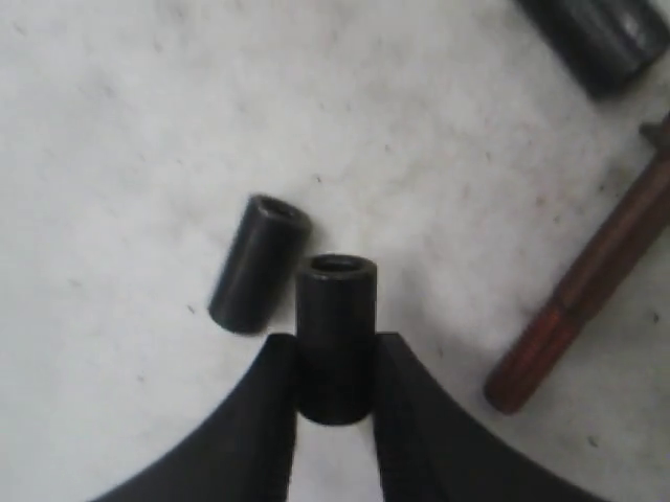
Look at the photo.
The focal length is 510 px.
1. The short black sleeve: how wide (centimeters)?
1.7 cm
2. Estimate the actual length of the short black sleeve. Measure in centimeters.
3.7 cm
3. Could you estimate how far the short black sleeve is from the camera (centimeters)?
10.7 cm
